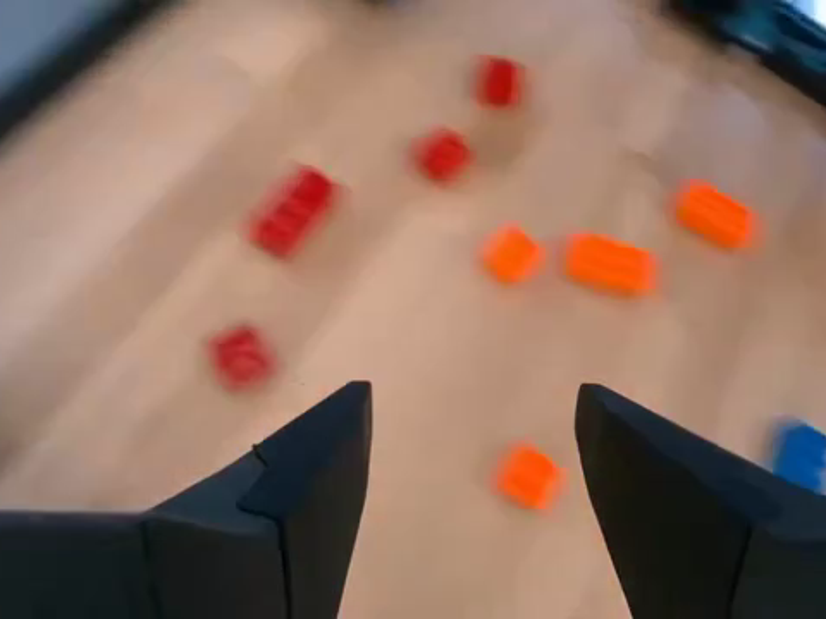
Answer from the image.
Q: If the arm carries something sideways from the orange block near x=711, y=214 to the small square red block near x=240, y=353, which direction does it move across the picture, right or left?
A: left
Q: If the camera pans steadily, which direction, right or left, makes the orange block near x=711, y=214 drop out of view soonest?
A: left
